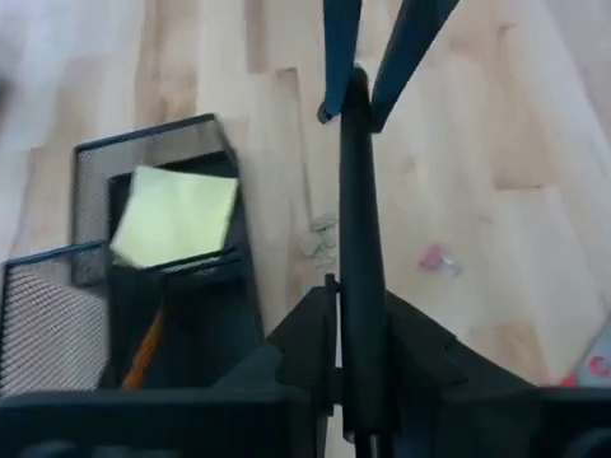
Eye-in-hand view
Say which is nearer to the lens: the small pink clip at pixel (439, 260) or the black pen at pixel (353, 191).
the black pen
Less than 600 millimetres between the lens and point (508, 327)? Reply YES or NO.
YES
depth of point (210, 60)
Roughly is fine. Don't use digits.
three hundred seventy-two millimetres
